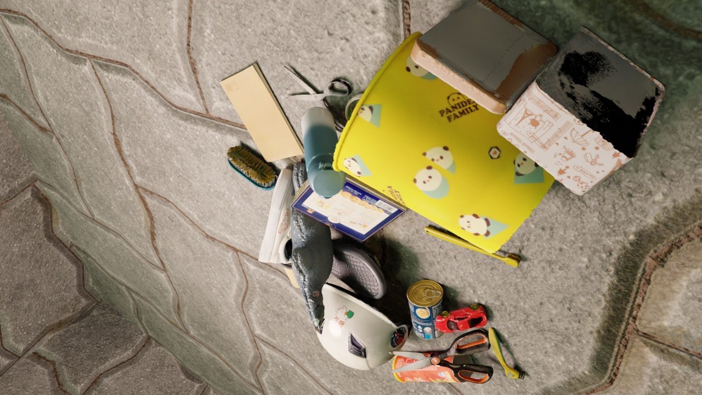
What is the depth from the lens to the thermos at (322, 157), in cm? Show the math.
Opposite edges: (312, 107), (330, 197)
True size parallel to the image plane ~ 15.8 cm
Apparent size = sqrt((330 - 312)**2 + (197 - 107)**2) = 92 px
Focal length ~ 500 px
Distance from the camera = focal length * true size / apparent size = 500 * 15.8 / 92 = 85.9 cm
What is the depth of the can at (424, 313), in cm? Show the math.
Opposite edges: (425, 279), (425, 339)
True size parallel to the image plane ~ 12.9 cm
Apparent size = 339 - 279 = 60 px
Distance from the camera = focal length * true size / apparent size = 500 * 12.9 / 60 = 107.5 cm
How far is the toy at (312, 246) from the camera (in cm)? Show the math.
Opposite edges: (299, 162), (319, 331)
True size parallel to the image plane ~ 37.4 cm
Apparent size = sqrt((319 - 299)**2 + (331 - 162)**2) = 170 px
Distance from the camera = focal length * true size / apparent size = 500 * 37.4 / 170 = 110.0 cm
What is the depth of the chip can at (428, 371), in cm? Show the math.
Opposite edges: (391, 363), (471, 363)
True size parallel to the image plane ~ 19.3 cm
Apparent size = 471 - 391 = 80 px
Distance from the camera = focal length * true size / apparent size = 500 * 19.3 / 80 = 120.6 cm
